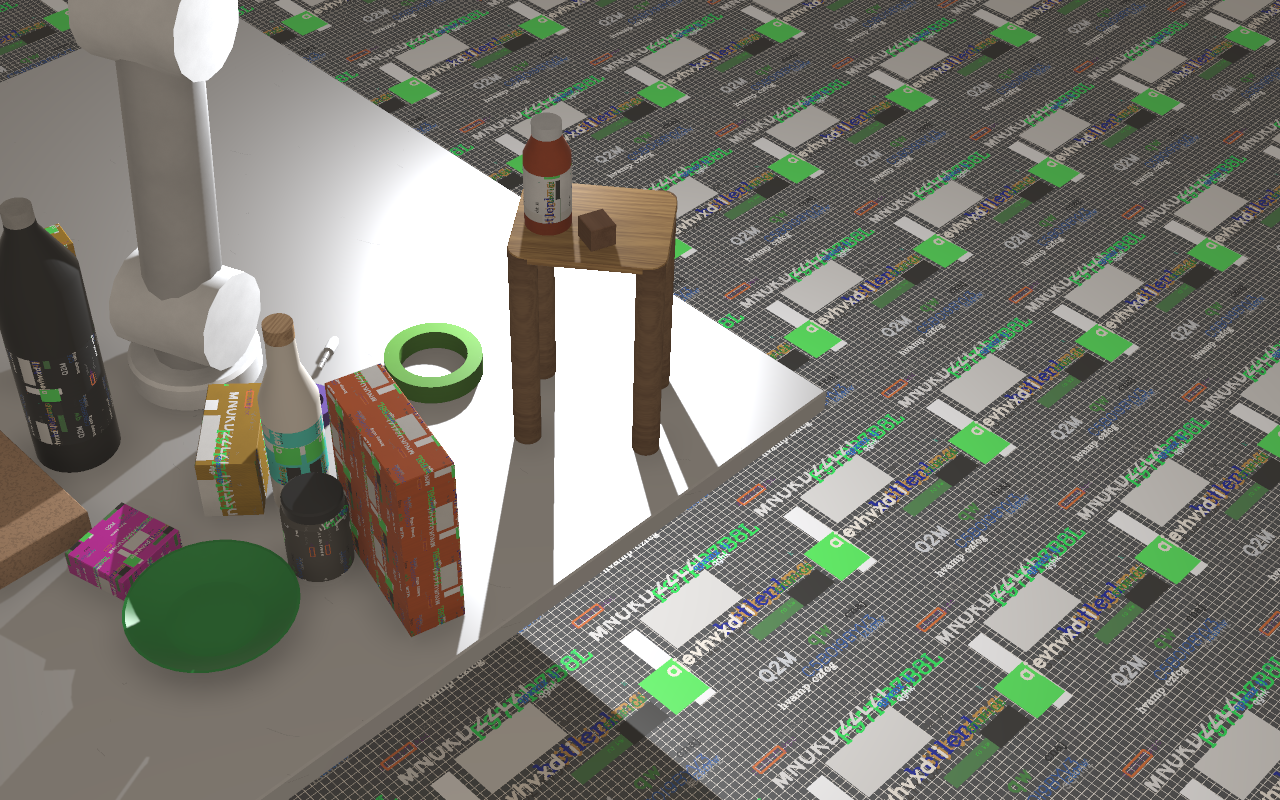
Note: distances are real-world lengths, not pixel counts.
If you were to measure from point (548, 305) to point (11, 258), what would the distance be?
54.6 cm

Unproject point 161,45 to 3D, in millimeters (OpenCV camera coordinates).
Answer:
(-447, -331, 1681)

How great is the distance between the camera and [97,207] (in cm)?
221.3

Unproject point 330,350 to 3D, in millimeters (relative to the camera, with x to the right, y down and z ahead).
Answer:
(-346, -55, 2013)

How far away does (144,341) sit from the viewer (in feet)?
6.301

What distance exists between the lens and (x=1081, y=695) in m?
2.534

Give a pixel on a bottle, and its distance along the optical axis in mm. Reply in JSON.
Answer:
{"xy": [289, 408], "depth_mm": 1743}

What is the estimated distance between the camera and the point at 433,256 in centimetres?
215.5

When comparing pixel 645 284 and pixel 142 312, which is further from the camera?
pixel 142 312

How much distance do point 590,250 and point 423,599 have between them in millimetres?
375

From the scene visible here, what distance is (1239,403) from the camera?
2.990m

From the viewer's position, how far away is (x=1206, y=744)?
2476 mm

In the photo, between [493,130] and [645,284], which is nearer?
[645,284]

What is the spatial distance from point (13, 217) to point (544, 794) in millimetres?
1093

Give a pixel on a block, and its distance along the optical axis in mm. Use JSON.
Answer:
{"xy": [597, 230], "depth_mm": 1747}

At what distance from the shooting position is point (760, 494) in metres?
2.812

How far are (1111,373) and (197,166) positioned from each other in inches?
69.28

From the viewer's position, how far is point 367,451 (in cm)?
162.7
